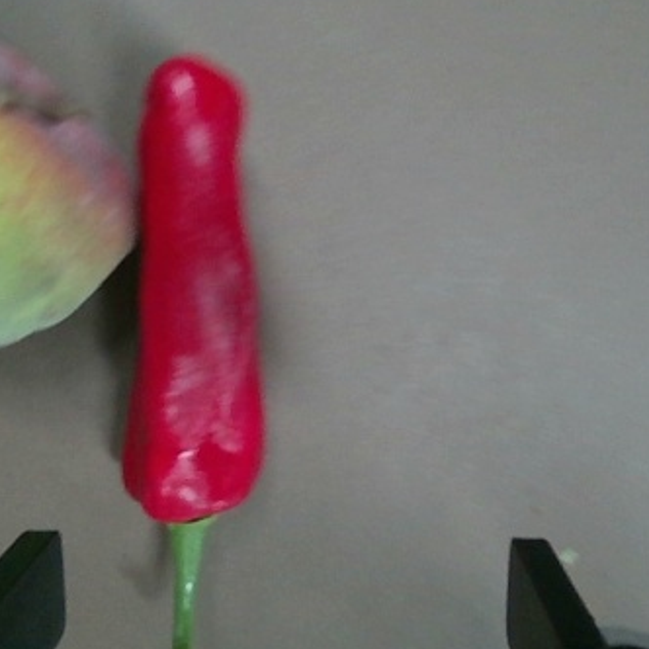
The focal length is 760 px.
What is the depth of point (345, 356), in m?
0.243
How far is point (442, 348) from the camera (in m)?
0.248
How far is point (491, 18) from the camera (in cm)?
23.0
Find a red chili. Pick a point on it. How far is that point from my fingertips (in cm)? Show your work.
Where the fingertips would meet: at (287, 582), depth ≈ 16.4 cm
Red chili: at (196, 413), depth ≈ 20.7 cm
Forward = object depth - fingertip depth = 20.7 - 16.4 = 4.3 cm
Right of the fingertips ≈ -2.7 cm
Down from the fingertips ≈ -3.0 cm
Distance = √(forward² + right² + down²) = √(4.3² + (-2.7)² + (-3.0)²) = 5.9 cm
